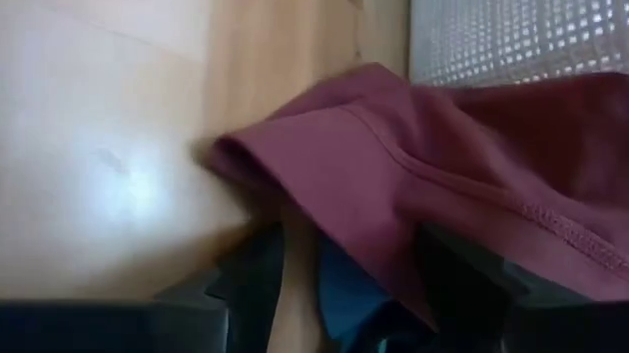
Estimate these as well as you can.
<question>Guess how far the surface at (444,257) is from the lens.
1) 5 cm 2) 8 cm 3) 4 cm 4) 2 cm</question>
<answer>2</answer>
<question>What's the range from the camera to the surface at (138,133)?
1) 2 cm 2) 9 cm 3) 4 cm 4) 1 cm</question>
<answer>2</answer>
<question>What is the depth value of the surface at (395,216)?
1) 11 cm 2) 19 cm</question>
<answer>1</answer>
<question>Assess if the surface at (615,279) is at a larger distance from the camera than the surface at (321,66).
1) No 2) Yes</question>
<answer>1</answer>
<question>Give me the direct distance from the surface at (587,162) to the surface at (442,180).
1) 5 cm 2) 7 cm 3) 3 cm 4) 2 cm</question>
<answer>1</answer>
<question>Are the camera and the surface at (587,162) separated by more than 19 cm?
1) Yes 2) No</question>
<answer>2</answer>
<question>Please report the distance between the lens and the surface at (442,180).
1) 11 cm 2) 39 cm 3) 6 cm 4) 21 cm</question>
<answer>1</answer>
